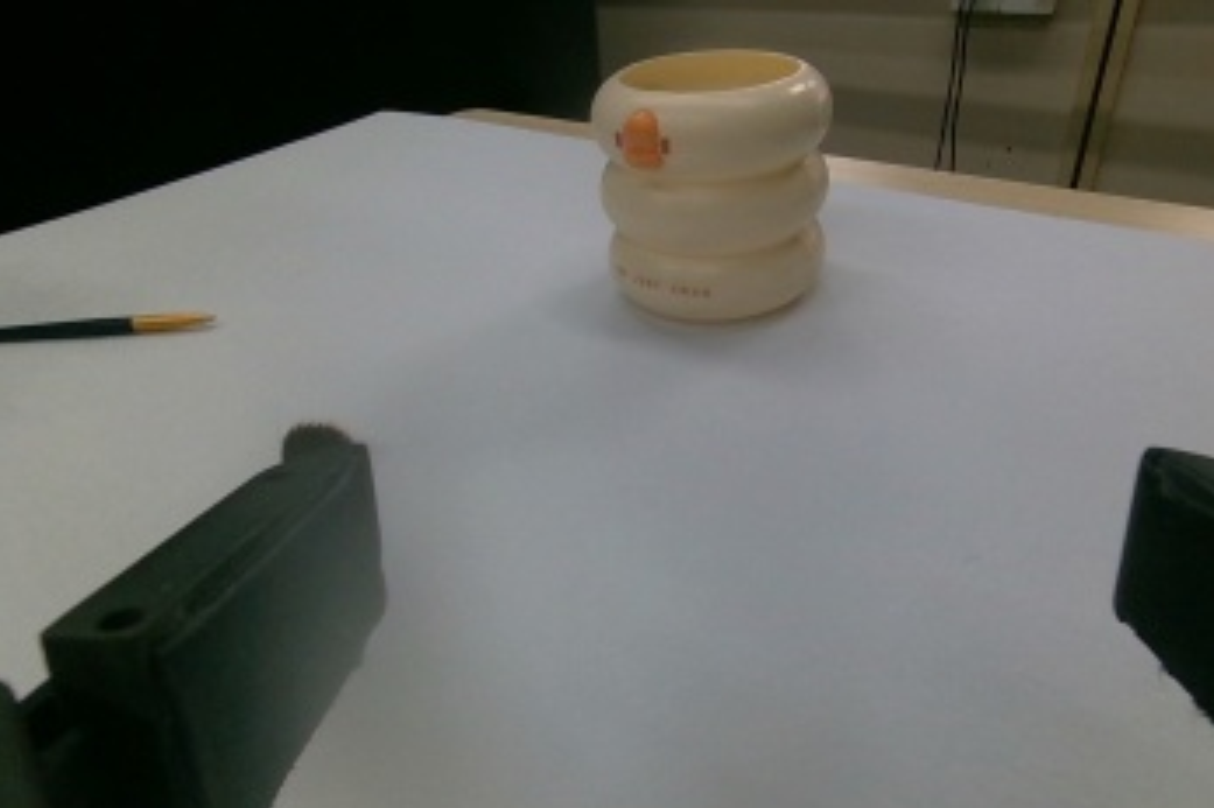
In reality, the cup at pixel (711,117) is 9.7 cm wide.
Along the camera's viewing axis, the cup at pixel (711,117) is 29.1 cm out.
